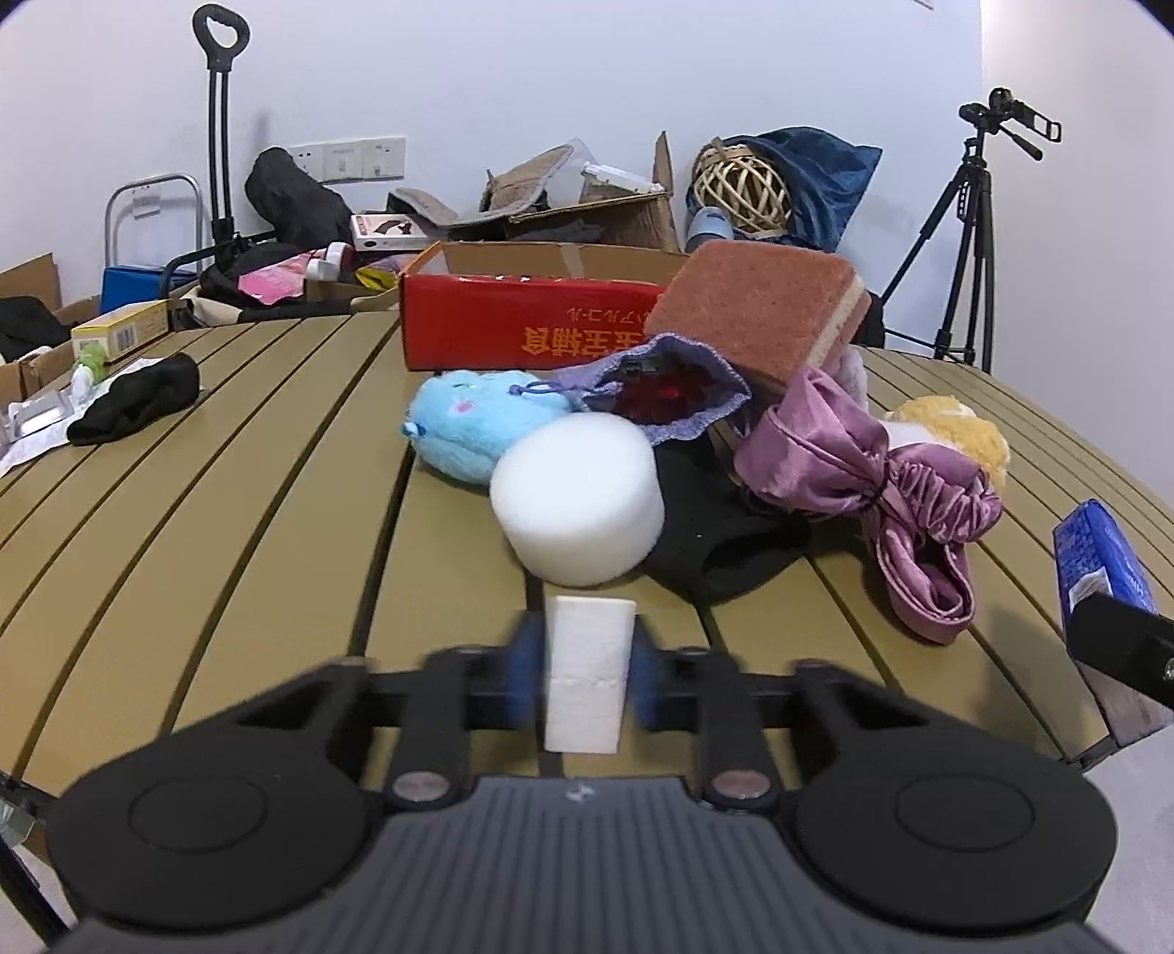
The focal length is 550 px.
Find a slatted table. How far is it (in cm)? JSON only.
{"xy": [221, 456], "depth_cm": 26.2}
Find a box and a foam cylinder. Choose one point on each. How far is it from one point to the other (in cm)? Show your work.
Box: pixel (529, 323), depth ≈ 37.7 cm
Foam cylinder: pixel (578, 500), depth ≈ 17.9 cm
Difference across the image ≈ 12.8 cm
Depth difference = 37.7 - 17.9 = 19.8 cm
Total distance = √(difference across the image² + depth difference²) = √(12.8² + 19.8²) = 23.6 cm
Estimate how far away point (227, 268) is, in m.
0.639
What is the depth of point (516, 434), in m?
0.234
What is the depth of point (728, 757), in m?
0.065
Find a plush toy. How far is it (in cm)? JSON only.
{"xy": [470, 423], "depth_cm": 23.5}
